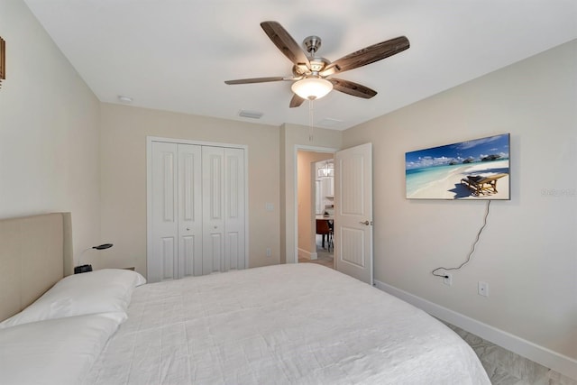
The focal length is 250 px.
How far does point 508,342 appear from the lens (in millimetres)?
2133

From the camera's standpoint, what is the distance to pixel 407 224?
3.06 meters

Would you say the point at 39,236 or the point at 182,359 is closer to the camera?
the point at 182,359

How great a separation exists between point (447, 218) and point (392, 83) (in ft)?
5.02

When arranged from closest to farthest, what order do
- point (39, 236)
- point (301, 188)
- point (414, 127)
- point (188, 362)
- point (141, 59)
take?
point (188, 362) < point (39, 236) < point (141, 59) < point (414, 127) < point (301, 188)

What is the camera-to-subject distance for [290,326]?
1272 mm

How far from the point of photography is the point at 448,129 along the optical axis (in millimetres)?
2629

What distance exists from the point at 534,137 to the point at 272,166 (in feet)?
9.59

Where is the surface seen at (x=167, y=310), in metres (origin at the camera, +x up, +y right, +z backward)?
(-0.70, -0.72, -1.46)

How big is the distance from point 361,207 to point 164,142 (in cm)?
287

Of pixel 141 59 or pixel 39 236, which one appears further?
pixel 141 59

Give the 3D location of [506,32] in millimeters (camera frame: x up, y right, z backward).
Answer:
(1120, 1520, -1714)

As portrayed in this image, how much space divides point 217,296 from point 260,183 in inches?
89.1

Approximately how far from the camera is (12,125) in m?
1.29

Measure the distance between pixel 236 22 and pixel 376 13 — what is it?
0.89m

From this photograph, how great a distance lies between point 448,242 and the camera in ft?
8.58

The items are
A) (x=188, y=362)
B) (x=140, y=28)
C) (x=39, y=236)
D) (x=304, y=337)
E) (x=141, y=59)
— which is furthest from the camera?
(x=141, y=59)

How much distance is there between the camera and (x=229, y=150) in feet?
11.8

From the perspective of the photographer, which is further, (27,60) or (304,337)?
(27,60)

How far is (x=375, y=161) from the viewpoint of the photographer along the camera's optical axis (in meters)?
3.54

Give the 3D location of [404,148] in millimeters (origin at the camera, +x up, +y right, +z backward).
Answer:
(558, 1464, -3102)

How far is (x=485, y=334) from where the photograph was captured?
229cm

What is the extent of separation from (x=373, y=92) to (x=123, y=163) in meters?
2.95
